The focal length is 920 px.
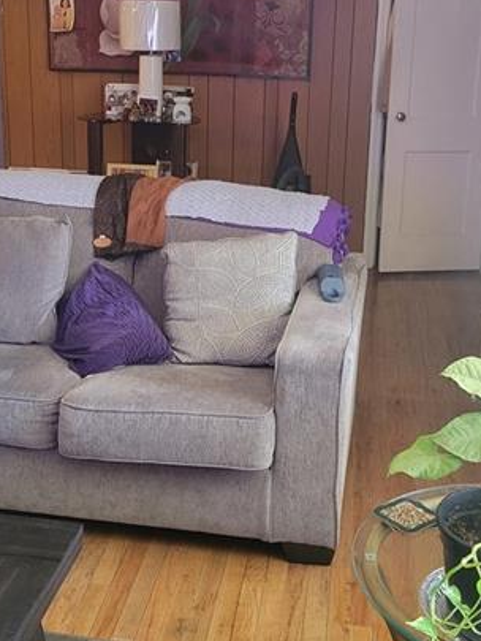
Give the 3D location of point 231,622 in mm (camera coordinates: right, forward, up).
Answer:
(-22, 2374, -762)

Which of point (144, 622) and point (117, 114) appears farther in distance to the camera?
point (117, 114)

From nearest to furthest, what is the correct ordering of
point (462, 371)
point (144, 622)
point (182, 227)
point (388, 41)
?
point (462, 371)
point (144, 622)
point (182, 227)
point (388, 41)

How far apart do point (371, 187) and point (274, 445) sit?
10.3ft

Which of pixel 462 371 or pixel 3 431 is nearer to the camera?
pixel 462 371

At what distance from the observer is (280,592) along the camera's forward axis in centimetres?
249

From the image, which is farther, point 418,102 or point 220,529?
point 418,102

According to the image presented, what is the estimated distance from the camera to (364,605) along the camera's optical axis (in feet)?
8.08

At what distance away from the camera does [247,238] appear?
9.47 feet

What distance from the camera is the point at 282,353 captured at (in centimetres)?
243

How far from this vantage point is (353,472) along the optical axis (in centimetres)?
314

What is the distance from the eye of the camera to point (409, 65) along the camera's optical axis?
196 inches

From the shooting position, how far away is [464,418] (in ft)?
4.64

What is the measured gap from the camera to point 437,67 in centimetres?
498

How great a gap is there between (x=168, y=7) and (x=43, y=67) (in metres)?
1.13

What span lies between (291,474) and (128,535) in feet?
1.84

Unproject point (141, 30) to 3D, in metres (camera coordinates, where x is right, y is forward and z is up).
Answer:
(-0.50, 4.57, 1.47)

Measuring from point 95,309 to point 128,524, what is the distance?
65cm

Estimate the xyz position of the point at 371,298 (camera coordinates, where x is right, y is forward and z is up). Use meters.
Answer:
(0.70, 4.93, 0.12)

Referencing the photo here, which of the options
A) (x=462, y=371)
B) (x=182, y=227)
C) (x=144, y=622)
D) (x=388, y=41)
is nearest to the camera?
(x=462, y=371)

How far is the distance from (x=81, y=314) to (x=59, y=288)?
0.18m

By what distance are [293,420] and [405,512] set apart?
0.69m

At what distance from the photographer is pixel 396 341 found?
169 inches
